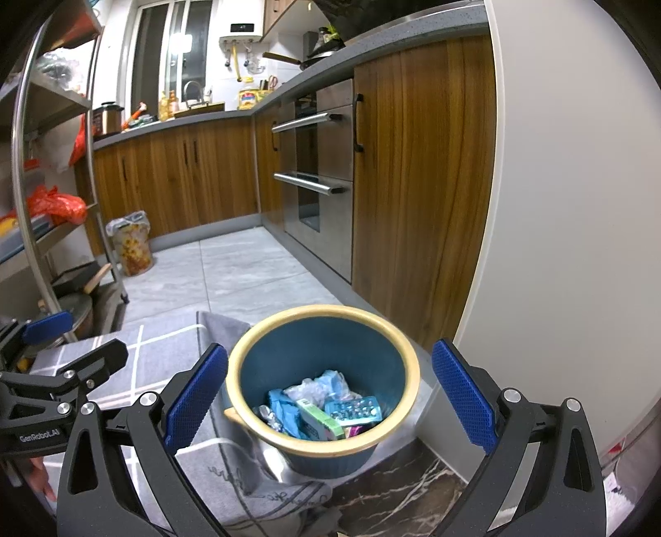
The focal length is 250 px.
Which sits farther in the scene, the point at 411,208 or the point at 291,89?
the point at 291,89

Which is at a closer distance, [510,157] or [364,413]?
[510,157]

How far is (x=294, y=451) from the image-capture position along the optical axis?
0.214 m

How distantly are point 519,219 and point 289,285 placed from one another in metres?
0.883

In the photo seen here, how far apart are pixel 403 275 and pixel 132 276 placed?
133.5cm

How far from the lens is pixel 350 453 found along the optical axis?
0.216 meters

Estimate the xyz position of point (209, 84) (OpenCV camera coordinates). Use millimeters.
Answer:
(-982, -1521, 1455)

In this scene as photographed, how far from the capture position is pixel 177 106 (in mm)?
1412

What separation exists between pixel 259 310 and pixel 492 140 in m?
0.818

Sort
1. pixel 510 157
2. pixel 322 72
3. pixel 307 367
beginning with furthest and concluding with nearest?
pixel 322 72 → pixel 307 367 → pixel 510 157

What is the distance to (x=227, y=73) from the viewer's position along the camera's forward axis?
1470mm

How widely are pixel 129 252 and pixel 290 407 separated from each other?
1.208 metres

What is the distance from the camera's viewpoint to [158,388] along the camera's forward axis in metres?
0.292

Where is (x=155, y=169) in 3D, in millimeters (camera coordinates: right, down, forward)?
(-1026, -602, 1134)

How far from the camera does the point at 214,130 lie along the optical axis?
48.08 inches

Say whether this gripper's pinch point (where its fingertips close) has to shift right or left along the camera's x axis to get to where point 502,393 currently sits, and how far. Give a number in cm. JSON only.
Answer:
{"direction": "right", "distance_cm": 5.6}

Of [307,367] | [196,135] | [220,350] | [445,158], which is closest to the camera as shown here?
[220,350]

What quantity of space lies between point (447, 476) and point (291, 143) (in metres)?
1.144

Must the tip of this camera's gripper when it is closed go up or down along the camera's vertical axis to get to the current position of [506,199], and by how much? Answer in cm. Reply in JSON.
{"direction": "up", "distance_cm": 11.4}

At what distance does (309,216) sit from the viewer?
3.057ft

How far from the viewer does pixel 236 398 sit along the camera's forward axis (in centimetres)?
26.2

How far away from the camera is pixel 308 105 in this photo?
2.376 feet

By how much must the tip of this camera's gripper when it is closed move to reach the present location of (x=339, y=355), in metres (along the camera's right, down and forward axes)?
(0.014, 0.115, 0.325)

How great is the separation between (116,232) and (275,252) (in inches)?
34.22

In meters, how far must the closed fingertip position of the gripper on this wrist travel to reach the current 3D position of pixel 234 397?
0.209

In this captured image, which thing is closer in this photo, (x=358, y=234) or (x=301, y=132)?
(x=358, y=234)

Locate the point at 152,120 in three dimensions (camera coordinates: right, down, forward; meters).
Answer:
(-1.413, -1.208, 1.364)
